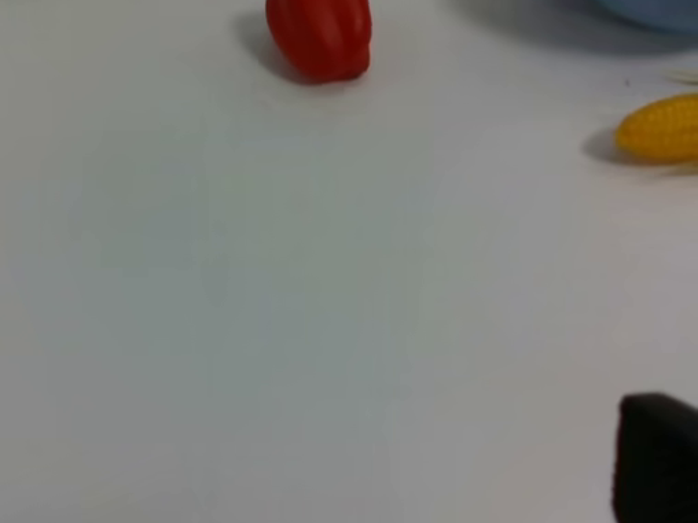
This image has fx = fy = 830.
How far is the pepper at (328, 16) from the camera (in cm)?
54.8
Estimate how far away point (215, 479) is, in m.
0.374
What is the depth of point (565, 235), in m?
0.460
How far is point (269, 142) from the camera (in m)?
0.529
